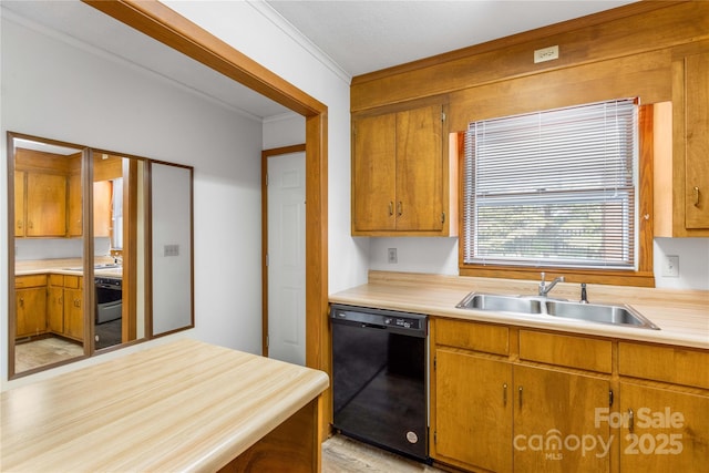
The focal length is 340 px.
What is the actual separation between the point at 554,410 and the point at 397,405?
2.75ft

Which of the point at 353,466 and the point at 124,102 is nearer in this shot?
the point at 353,466

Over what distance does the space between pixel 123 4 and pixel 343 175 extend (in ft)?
5.27

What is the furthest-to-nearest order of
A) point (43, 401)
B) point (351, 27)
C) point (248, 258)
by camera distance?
point (248, 258) > point (351, 27) > point (43, 401)

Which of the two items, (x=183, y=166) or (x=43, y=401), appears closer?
(x=43, y=401)

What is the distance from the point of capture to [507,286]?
235 cm

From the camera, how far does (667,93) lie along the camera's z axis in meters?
1.79

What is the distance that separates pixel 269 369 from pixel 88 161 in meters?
2.13

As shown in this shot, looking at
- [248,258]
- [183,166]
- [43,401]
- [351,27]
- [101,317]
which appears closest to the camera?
[43,401]

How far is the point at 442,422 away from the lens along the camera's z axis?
1931 millimetres

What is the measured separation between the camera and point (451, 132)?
231cm

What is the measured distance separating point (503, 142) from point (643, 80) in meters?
0.78

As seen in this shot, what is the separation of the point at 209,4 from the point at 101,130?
54.9 inches

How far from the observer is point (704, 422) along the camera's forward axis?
1.41m

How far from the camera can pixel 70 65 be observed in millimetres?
2133

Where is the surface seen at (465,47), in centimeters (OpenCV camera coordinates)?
(73, -124, 221)

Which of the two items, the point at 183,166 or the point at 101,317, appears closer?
the point at 101,317

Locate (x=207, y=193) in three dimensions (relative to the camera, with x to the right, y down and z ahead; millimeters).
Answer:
(-1322, -389, 3039)

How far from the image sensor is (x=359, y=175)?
262cm

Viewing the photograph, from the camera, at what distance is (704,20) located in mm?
1705

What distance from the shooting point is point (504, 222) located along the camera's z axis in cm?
244

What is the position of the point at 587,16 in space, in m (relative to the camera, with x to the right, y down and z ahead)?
(1.31, -1.24, 1.90)

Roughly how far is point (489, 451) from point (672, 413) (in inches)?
33.0
